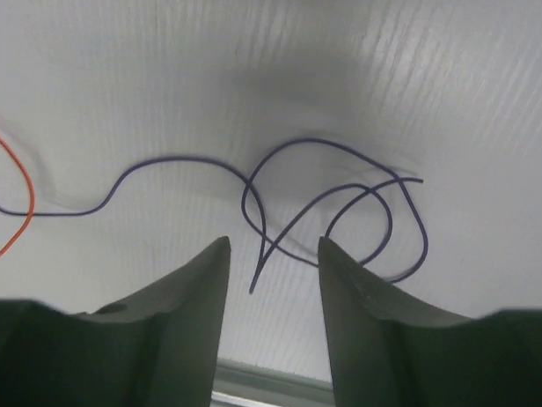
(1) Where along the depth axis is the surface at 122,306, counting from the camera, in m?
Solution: 0.077 m
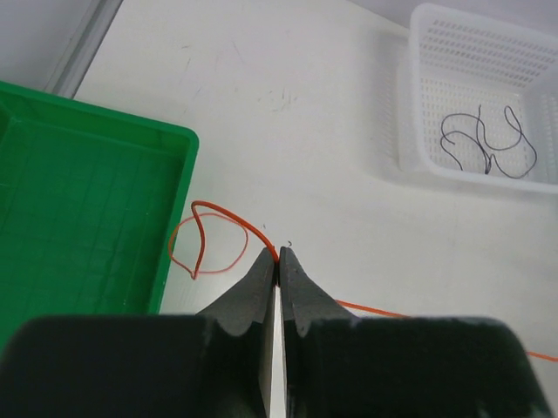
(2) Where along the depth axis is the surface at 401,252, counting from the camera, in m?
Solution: 0.515 m
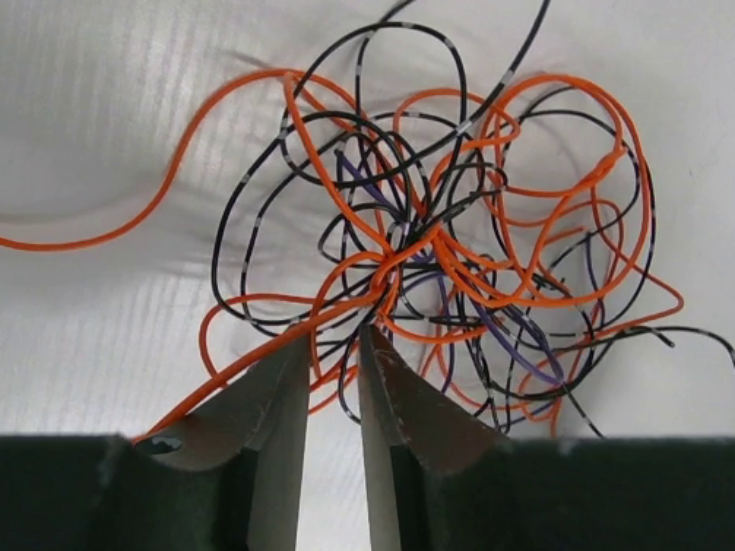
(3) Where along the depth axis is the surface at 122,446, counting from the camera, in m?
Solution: 0.033 m
